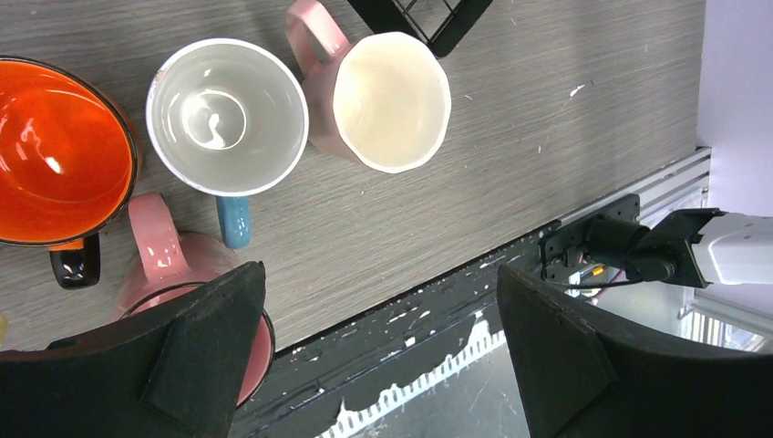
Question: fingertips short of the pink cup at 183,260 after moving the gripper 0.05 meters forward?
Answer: no

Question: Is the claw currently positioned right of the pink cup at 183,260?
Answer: yes

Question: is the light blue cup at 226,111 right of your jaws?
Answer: no

